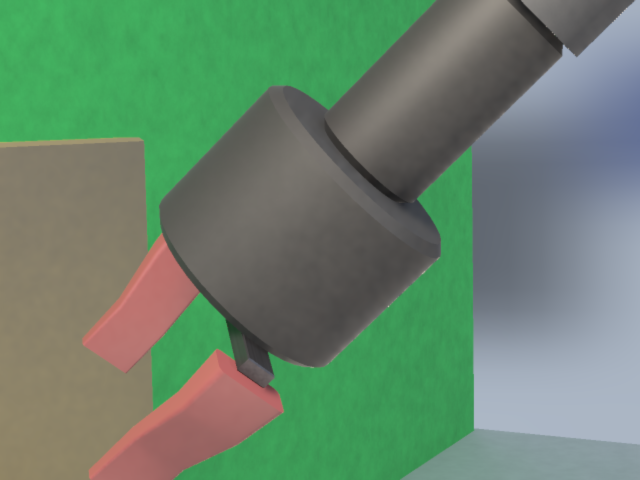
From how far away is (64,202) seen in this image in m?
1.266

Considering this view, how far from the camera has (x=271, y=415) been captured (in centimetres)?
41.9

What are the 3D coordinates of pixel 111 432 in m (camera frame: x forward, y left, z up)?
(1.344, 0.216, -0.200)

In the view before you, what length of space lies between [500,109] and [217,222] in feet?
0.330

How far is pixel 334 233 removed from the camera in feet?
1.354

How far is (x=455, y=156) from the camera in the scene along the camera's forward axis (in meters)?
0.436

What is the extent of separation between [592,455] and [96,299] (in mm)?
3931

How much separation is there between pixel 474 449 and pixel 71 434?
3.940 m

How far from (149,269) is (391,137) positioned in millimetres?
128

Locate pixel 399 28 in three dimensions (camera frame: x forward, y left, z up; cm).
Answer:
(457.6, -28.1, 74.7)

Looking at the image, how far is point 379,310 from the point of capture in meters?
0.443

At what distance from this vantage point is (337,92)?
13.583 ft

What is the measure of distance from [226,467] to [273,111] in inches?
127.03

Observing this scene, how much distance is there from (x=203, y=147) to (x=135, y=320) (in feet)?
9.642

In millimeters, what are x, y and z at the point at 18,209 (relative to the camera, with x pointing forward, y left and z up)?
(1206, 281, 28)

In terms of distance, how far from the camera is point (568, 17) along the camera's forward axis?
40.9 centimetres

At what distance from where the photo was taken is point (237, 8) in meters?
3.563

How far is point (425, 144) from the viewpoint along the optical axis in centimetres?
42.5
